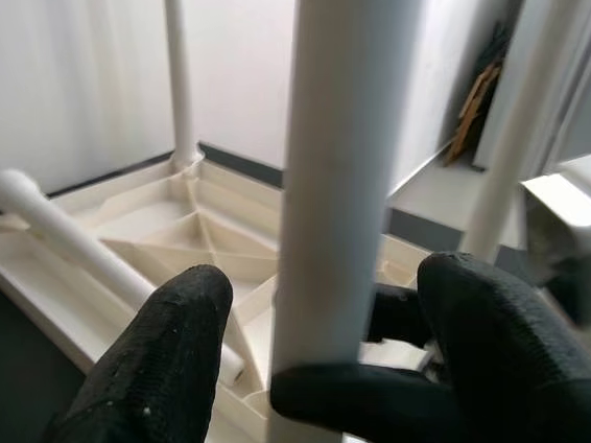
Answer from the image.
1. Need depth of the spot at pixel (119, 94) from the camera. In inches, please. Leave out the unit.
26
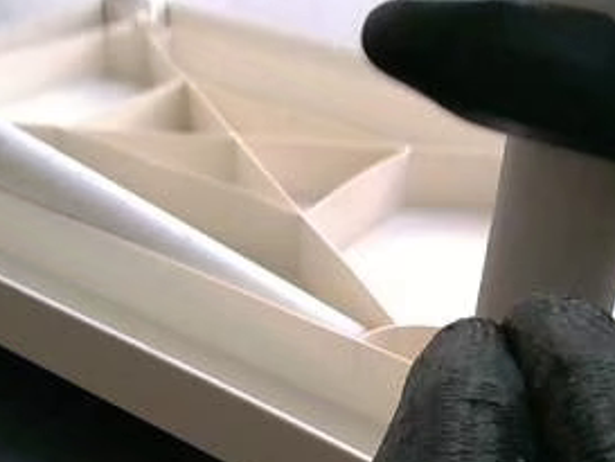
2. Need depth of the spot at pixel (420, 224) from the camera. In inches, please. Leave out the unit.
18
